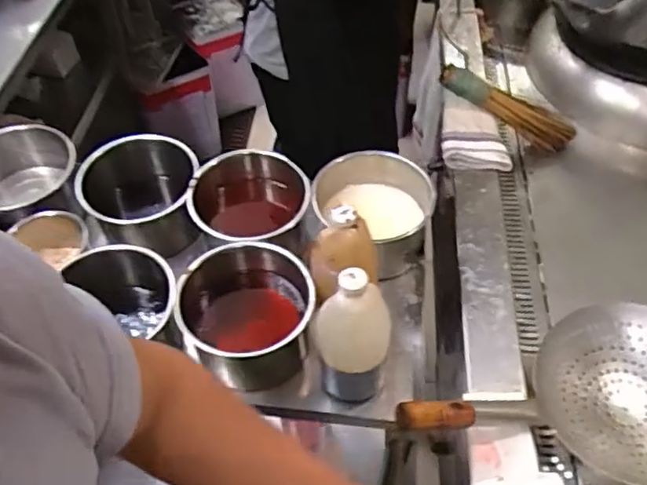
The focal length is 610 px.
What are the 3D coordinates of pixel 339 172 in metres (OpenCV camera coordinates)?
(0.026, -0.114, 0.997)

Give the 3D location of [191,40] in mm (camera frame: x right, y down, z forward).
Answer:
(-451, -689, 2092)

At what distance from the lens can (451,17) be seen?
56.00 inches

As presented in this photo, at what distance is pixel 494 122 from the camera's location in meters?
1.191

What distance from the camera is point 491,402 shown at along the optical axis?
0.767m

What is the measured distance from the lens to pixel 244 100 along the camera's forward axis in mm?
2270

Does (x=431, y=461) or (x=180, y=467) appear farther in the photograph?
(x=431, y=461)

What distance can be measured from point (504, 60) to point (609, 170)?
0.371 m

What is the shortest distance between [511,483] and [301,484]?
0.972 feet

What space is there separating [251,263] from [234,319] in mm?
83

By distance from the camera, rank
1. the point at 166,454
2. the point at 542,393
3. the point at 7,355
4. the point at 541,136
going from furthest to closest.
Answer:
the point at 541,136 → the point at 542,393 → the point at 166,454 → the point at 7,355

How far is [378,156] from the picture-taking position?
96.1 cm

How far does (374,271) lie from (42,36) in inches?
47.98

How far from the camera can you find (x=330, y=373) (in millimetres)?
834

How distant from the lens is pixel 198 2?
2.161 meters

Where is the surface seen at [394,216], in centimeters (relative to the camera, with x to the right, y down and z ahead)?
(11.8, -4.4, 102.1)

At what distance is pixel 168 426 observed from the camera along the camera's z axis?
1.608ft

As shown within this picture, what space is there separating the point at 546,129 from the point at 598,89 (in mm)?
160

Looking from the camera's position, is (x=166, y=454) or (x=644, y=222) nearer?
(x=166, y=454)

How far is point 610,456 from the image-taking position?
790 millimetres

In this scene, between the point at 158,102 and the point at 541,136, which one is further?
the point at 158,102

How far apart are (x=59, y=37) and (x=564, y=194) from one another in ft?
4.248

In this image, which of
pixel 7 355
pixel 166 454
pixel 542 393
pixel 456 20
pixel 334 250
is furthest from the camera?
pixel 456 20
